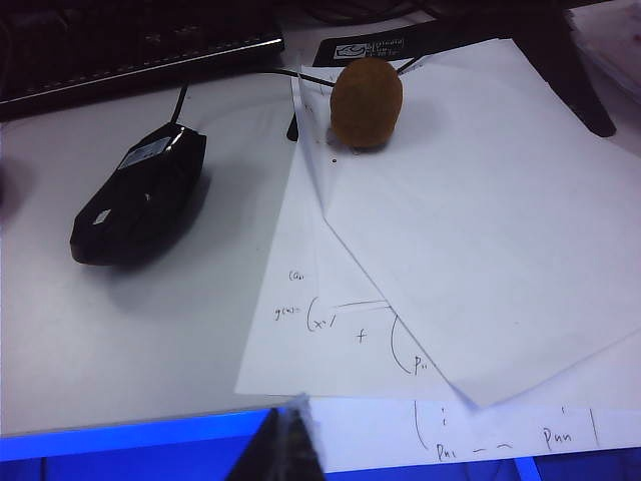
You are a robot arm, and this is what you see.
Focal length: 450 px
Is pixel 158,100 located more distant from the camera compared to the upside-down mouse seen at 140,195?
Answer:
Yes.
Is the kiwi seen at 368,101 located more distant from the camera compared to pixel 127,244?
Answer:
Yes.
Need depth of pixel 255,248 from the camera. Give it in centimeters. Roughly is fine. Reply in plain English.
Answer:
From where the picture was taken, pixel 255,248 is about 29 centimeters away.
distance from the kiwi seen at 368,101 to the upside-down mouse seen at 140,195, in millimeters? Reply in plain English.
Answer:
Straight-line distance, the kiwi seen at 368,101 to the upside-down mouse seen at 140,195: 161 millimeters.
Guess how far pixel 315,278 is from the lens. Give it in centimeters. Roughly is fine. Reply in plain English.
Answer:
The estimated depth of pixel 315,278 from the camera is 26 centimeters.
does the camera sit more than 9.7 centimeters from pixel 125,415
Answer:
Yes.
